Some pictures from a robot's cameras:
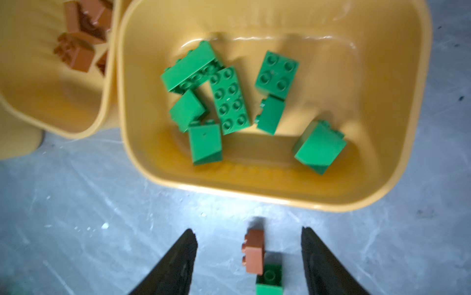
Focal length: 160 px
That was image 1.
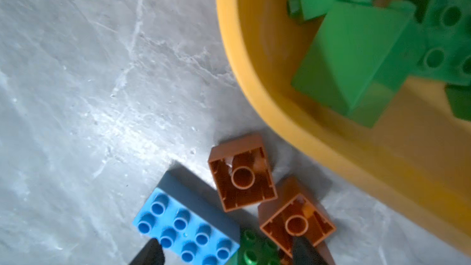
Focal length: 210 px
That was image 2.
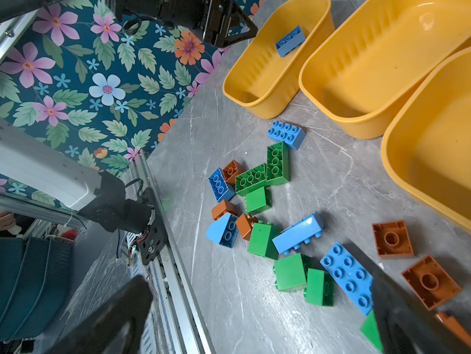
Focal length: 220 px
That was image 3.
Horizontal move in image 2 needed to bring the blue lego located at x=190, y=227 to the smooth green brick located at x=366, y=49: right.
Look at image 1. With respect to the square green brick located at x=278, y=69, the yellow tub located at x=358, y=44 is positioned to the right in the frame.
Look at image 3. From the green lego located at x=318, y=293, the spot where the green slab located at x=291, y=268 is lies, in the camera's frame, 0.9 inches to the left, 0.5 inches up and 1.1 inches forward.
